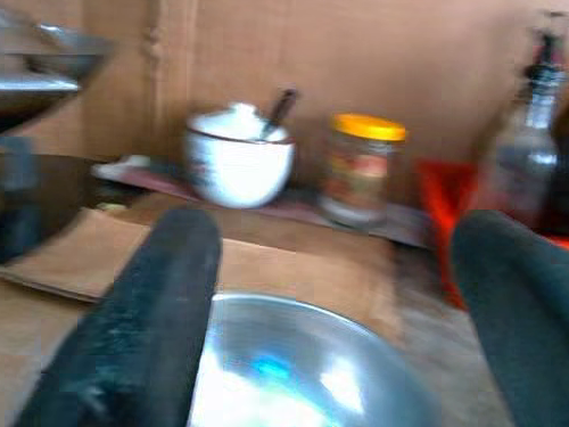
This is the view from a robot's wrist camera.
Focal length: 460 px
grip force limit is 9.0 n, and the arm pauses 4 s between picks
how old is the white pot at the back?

i can't tell how old the pot is from a photo.

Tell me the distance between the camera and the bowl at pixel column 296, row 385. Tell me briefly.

23.5 cm from the camera.

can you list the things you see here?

there's a white pot with a dark handle sticking out, a lidded jar, a clear bottle with a dark top, a red container, some brown cardboard and shiny metal dishes.

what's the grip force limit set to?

9.0 n

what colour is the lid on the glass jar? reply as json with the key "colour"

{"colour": "yellow"}

